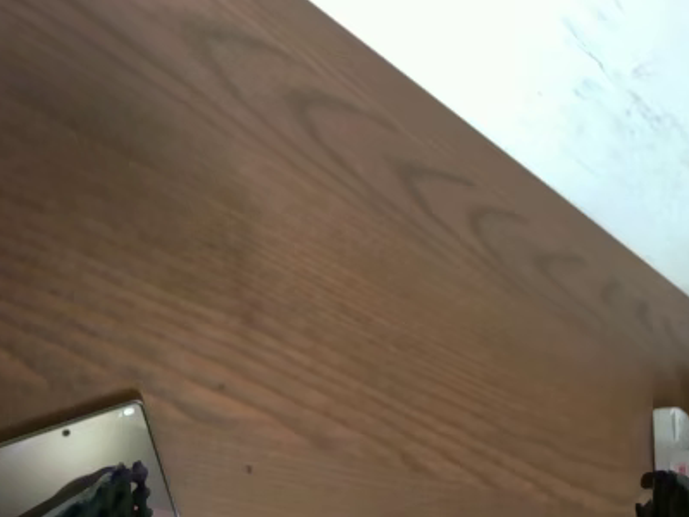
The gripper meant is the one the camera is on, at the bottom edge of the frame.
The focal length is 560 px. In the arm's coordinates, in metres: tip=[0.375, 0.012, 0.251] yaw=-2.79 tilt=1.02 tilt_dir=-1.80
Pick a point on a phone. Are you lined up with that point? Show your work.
Phone: at (28, 466)
Where the gripper would land if it went straight down: (57, 497)
Gap right in the picture ≈ -0.017 m
Gap up in the picture ≈ 0.014 m
Picture right, in the arm's axes = (cos(yaw), sin(yaw)) = (cos(-2.79), sin(-2.79)) = (-0.939, -0.344)
Picture up, in the arm's axes = (-sin(yaw), cos(yaw)) = (0.344, -0.939)
Move = gap right × picture right + gap up × picture up = -0.017 × (-0.939, -0.344) + 0.014 × (0.344, -0.939) = (0.021, -0.007) m
Target = tip + move = (0.375, 0.012) + (0.021, -0.007) = (0.396, 0.005) m
Length of the move = √(0.021² + (-0.007)²) = 0.022 m
Lined up (within 0.02 m)? 0.022 ≥ 0.02, so no
